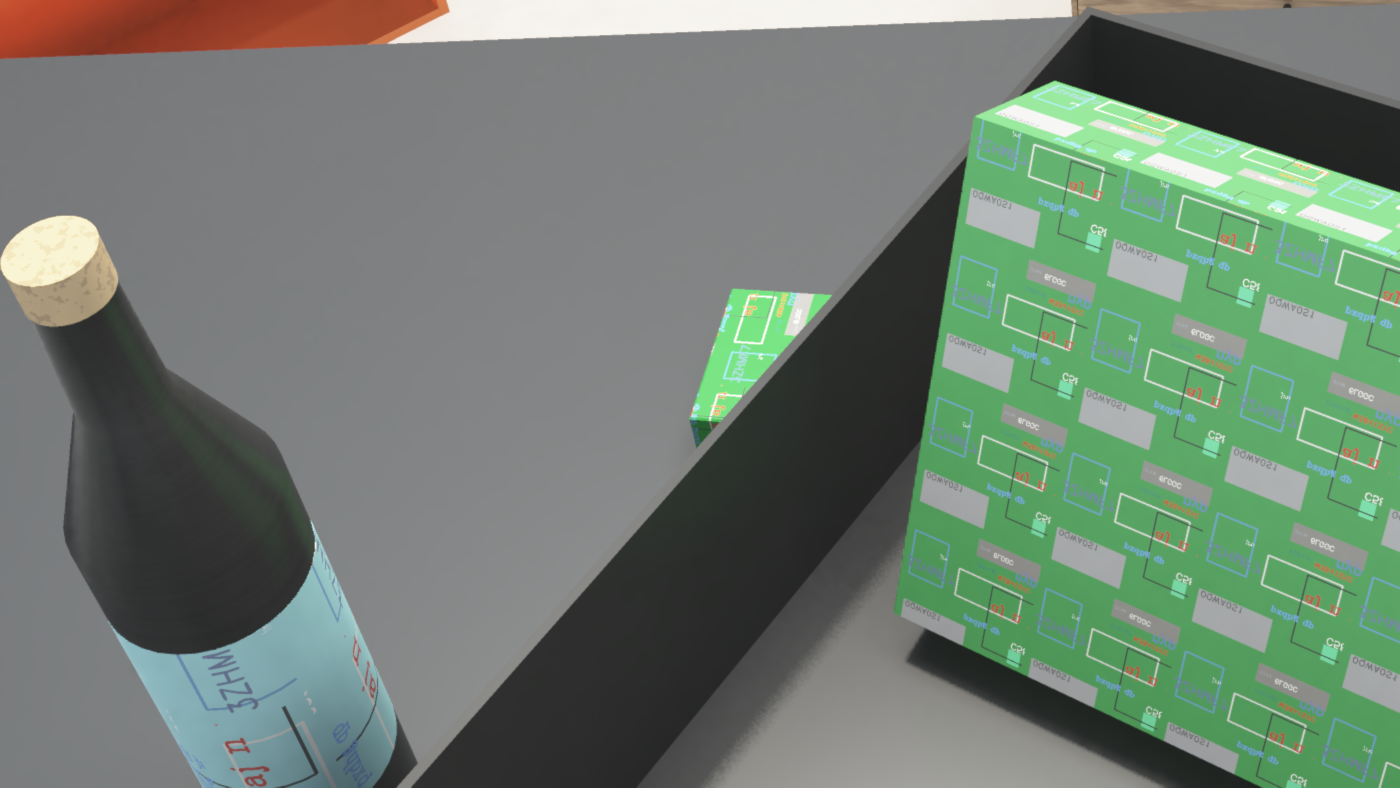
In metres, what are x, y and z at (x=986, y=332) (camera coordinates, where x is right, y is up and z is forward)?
(0.102, 0.022, 0.834)

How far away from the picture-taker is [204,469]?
751mm

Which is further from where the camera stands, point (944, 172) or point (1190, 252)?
point (944, 172)

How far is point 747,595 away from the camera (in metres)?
0.912

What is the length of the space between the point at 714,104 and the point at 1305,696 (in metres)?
0.483

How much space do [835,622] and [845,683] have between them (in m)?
0.030

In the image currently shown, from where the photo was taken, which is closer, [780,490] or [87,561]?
[87,561]

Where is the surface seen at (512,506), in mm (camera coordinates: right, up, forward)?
(-80, -48, 1007)

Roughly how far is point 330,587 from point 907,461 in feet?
0.895

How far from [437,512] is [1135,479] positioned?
33.0 cm

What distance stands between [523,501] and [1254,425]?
34.7cm

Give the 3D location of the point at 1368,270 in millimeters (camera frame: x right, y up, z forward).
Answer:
(210, 39, 738)

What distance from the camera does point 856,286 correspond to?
89.4 cm

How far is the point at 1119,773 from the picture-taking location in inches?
34.02

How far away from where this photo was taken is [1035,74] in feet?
3.138

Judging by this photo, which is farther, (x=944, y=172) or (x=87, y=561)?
(x=944, y=172)

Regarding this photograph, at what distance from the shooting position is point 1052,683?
86.5 centimetres

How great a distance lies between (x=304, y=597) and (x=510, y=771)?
0.308 feet

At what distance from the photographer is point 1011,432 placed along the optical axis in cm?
84.1

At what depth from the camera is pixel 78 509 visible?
0.758 metres

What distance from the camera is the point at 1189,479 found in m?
0.802
